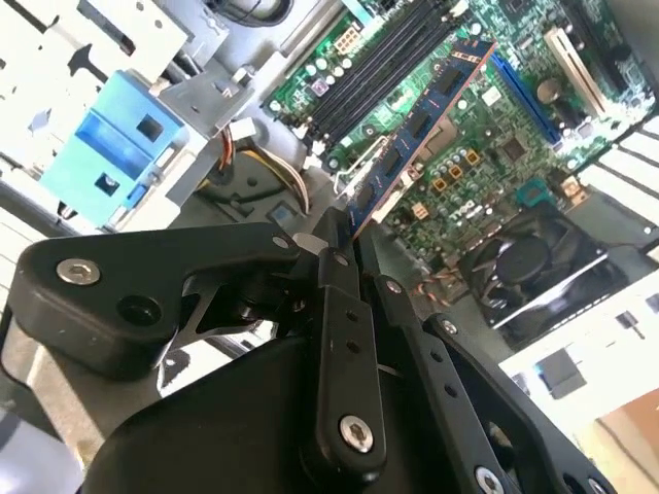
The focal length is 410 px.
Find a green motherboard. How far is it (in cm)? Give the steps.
Location: (488, 165)
Endpoints: (431, 53), (584, 199)
Size in the image = √((584 − 431)² + (199 − 53)²) = 211 px
Actual size ≈ 18.5 cm
Distance from the camera = focal length × actual size / size in the image = 410 × 18.5 / 211 = 35.9 cm
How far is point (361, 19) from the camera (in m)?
0.30
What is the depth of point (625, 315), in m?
0.47
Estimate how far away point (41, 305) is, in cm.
6.3
